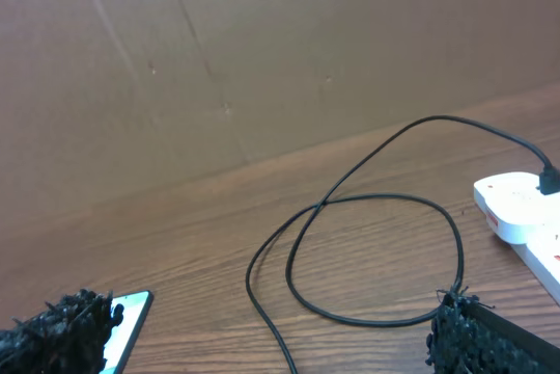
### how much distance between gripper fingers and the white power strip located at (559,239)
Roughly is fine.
around 303 mm

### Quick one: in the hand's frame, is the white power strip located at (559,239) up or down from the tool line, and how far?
down by 87 mm

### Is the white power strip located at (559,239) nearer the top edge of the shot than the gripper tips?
yes

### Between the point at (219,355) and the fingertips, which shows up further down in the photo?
the point at (219,355)

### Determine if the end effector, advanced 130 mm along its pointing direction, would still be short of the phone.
yes

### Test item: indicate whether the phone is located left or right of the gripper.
left

